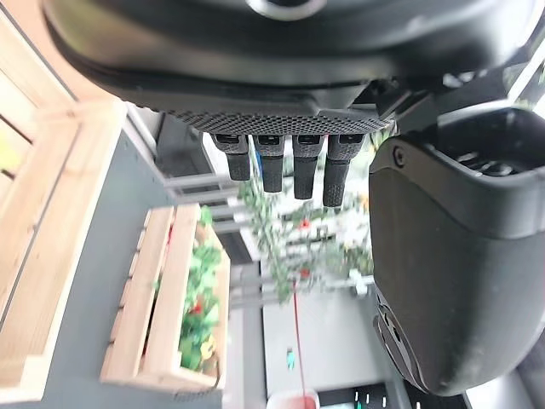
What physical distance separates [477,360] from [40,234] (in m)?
0.46

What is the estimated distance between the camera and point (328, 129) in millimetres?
91

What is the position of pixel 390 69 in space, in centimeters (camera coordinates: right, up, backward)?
(2.2, 3.0, -5.4)

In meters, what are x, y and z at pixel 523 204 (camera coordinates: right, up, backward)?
(0.047, 0.002, -0.052)

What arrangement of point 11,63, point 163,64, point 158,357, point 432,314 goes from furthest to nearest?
point 158,357 → point 11,63 → point 432,314 → point 163,64

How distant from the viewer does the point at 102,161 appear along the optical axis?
40.2 cm

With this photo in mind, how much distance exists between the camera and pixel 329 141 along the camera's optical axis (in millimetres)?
147

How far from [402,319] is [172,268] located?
2.082 feet

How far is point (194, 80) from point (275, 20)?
2.2 cm

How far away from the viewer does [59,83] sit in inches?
15.14

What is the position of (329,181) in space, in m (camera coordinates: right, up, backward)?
(0.029, 0.021, -0.171)

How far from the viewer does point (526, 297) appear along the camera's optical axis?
0.06 m

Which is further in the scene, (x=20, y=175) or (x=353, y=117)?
(x=20, y=175)

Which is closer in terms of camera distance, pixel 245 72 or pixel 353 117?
pixel 245 72

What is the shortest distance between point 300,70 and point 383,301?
0.286 ft

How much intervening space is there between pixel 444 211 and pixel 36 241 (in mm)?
453

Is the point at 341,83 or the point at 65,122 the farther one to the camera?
the point at 65,122

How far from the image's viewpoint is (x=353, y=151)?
5.59 inches

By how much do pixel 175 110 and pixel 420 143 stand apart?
2.43 inches

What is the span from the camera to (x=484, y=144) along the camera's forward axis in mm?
61

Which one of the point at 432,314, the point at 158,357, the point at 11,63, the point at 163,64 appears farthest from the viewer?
the point at 158,357

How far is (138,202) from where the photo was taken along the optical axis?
70.4 cm

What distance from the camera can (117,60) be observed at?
5.5cm
